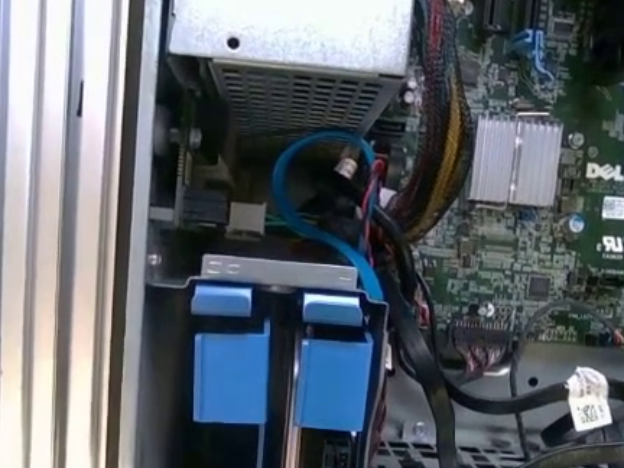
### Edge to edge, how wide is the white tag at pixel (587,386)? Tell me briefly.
About 0.6 in.

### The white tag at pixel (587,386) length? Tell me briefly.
Roughly 0.8 in.

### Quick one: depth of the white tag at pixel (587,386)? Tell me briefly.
Estimated at 7.9 in.

